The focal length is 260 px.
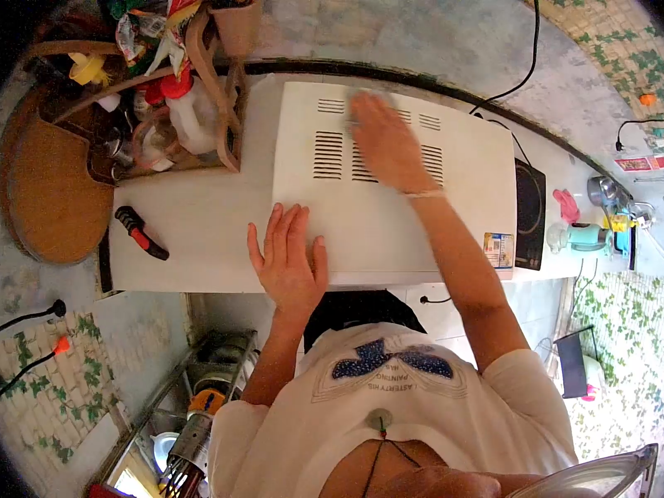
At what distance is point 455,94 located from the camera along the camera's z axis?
619 mm

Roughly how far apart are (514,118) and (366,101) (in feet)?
2.416

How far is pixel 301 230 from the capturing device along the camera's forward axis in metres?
0.315

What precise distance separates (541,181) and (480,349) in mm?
796

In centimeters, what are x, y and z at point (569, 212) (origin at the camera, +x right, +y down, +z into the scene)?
(100.2, -18.0, 73.0)

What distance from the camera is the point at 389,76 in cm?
58.8

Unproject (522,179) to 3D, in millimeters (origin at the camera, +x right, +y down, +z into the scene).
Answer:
(642, -250, 673)

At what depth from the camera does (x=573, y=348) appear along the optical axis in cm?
125.2

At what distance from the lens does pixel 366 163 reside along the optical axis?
1.141 feet

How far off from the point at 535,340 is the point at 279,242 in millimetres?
2639

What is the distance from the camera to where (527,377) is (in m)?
0.190

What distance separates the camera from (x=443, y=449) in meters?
0.154

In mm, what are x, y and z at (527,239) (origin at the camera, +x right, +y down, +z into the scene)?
(636, -43, 661)

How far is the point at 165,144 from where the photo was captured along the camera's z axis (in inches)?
19.93

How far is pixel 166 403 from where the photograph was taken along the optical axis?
645 millimetres

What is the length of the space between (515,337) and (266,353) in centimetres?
34.9
